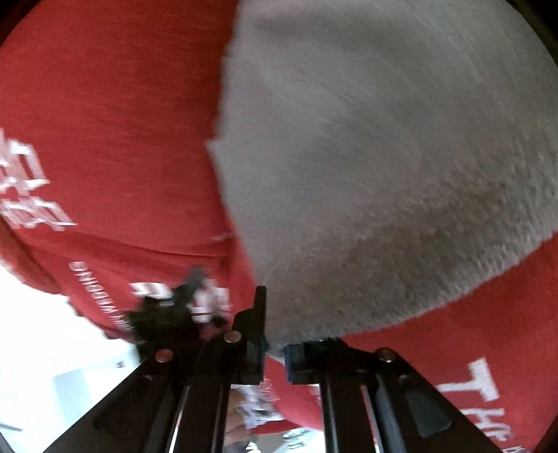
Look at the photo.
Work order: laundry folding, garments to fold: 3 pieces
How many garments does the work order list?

The work order lists 3 pieces to fold.

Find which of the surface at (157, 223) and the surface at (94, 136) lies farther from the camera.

The surface at (157, 223).

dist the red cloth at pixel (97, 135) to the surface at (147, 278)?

Roughly 34.0 cm.

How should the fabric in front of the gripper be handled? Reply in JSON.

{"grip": "gentle pinch", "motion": "lift slowly", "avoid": "snagging the cloth underneath"}

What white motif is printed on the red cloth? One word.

Floral

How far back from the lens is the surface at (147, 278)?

Roughly 42.4 cm.

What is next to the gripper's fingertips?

A soft grey piece of fabric is right at the gripper's fingertips.

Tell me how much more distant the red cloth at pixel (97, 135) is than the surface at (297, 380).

Roughly 11.6 cm.

